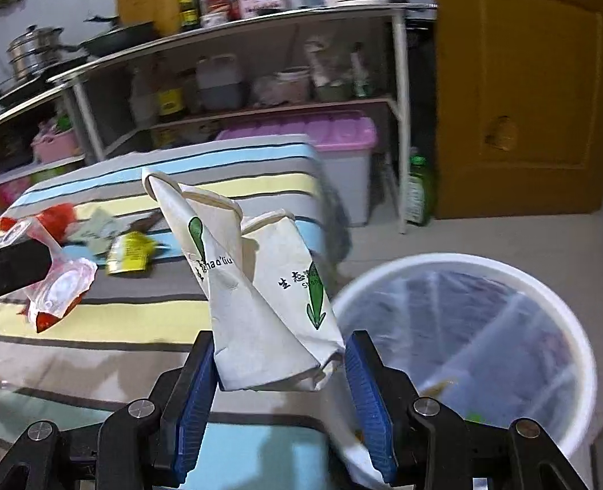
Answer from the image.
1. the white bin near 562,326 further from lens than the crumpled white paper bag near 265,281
yes
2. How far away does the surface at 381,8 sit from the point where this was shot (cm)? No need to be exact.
72
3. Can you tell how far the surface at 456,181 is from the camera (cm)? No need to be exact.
109
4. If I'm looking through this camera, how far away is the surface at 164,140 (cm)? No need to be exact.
135
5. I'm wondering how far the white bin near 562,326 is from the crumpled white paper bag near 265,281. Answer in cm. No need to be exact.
29
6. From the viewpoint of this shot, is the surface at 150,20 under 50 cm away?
no
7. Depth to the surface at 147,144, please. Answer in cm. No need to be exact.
136
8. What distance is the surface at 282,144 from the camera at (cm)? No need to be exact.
51
